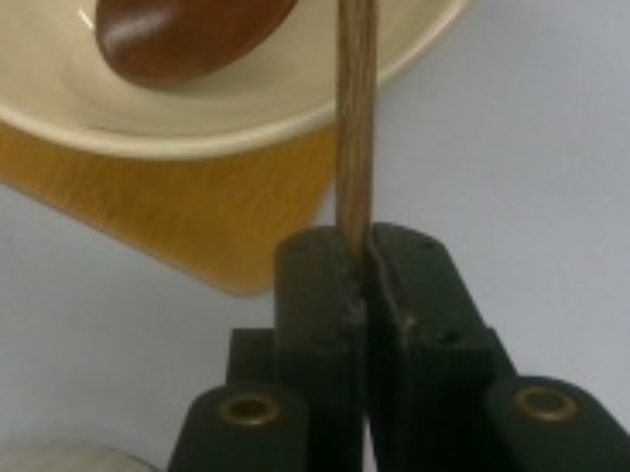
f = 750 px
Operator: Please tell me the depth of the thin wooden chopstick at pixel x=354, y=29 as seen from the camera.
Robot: 9.4 cm
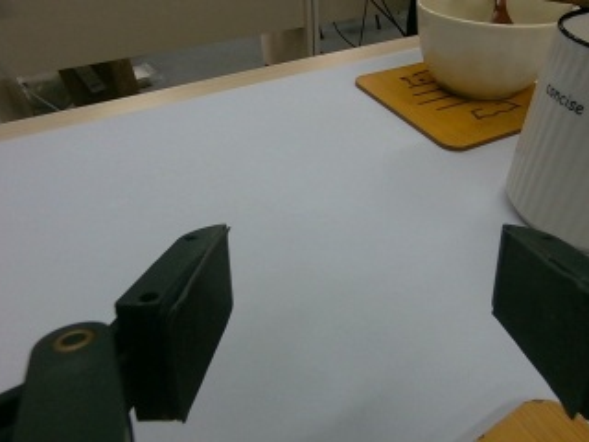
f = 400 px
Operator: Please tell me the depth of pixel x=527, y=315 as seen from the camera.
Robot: 8.3 cm
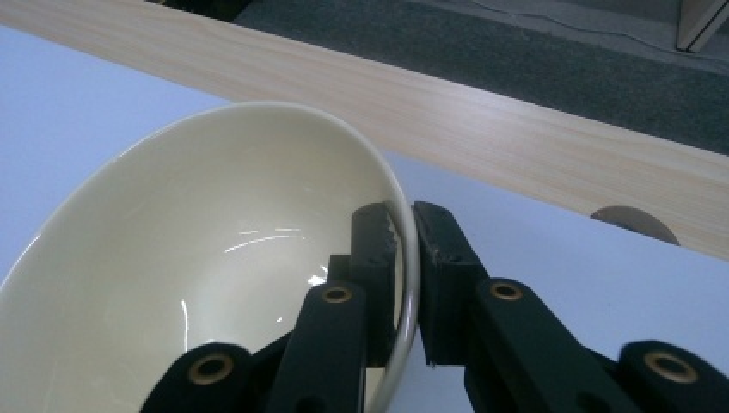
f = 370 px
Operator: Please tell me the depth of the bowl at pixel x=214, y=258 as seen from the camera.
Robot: 17.0 cm
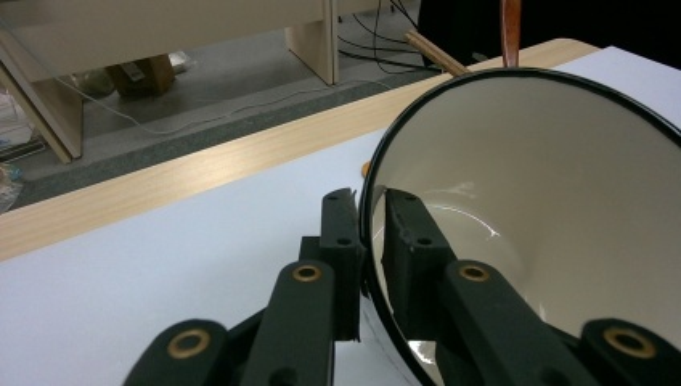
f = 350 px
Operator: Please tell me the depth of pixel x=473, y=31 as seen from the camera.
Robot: 134.5 cm
